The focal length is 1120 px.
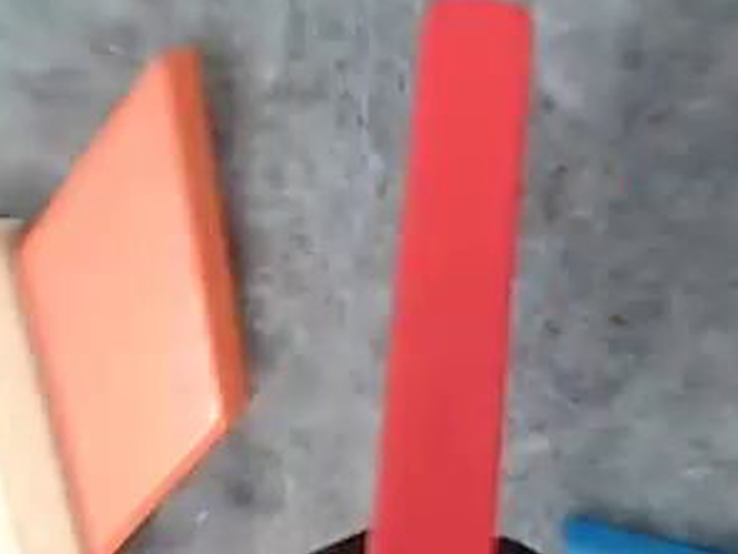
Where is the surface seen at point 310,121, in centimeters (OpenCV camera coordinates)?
(-0.7, -2.0, 15.1)

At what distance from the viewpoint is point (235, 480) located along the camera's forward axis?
0.17 m

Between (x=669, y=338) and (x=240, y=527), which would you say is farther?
(x=240, y=527)

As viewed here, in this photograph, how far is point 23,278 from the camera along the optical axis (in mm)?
155

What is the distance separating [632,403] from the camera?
0.16m

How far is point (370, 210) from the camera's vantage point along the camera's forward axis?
15.4 centimetres

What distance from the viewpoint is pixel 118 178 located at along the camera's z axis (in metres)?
0.15

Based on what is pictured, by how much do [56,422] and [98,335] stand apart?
0.050 feet

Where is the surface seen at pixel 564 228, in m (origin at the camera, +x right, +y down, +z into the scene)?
(0.026, -0.007, 0.151)

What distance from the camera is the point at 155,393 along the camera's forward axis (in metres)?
0.16

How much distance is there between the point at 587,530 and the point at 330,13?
0.08 m

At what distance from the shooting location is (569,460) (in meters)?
0.16

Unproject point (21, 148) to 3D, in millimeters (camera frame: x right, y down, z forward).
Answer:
(-45, -16, 157)

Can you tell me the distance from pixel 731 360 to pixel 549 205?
0.113 ft

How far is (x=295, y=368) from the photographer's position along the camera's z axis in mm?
164

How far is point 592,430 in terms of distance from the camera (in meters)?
0.16

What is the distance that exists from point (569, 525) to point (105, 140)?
8.4 cm

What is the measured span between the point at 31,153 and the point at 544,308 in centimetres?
7.1

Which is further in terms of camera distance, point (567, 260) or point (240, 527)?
point (240, 527)

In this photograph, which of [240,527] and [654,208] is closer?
[654,208]
